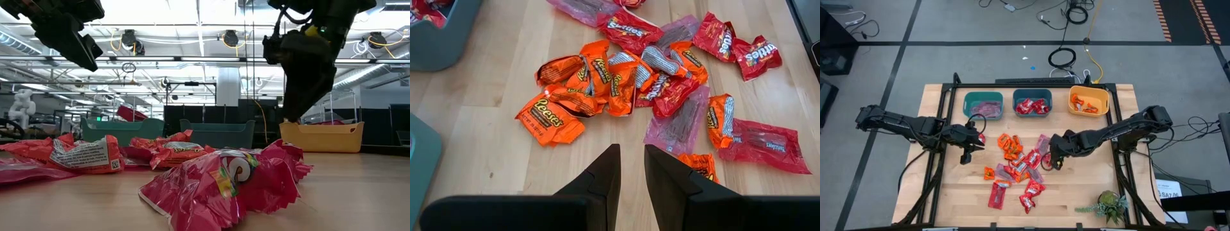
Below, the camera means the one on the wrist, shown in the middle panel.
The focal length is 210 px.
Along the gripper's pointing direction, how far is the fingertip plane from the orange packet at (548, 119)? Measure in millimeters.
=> 132 mm
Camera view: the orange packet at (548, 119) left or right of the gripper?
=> left
